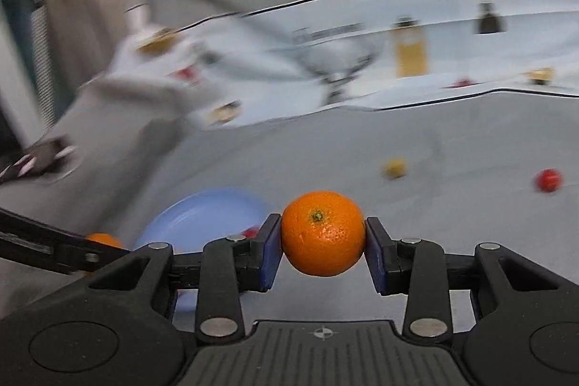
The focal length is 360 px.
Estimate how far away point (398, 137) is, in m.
0.535
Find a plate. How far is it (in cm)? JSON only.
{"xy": [204, 212], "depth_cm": 47.2}
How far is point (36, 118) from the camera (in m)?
0.886
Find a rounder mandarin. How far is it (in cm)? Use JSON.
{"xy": [323, 233], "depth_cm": 11.9}
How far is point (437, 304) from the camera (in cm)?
6.5
